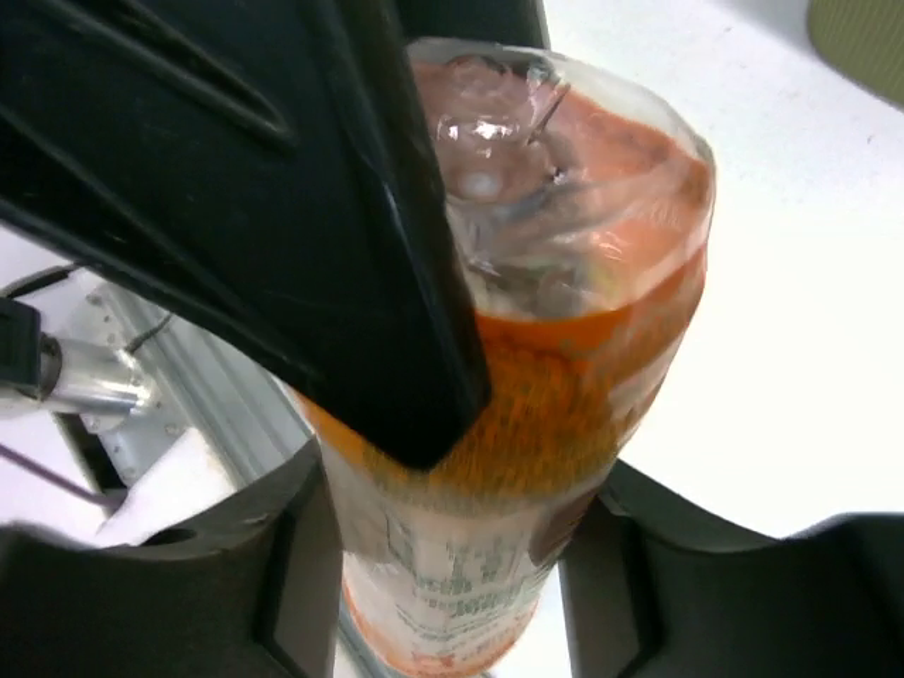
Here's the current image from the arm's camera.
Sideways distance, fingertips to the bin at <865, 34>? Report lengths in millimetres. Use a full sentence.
The horizontal offset in the image from the tool tip to the bin at <865, 34> is 265mm right.
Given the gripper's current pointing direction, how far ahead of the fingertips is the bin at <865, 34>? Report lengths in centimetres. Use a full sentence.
The axial distance from the jaws to the bin at <865, 34> is 29.9cm.
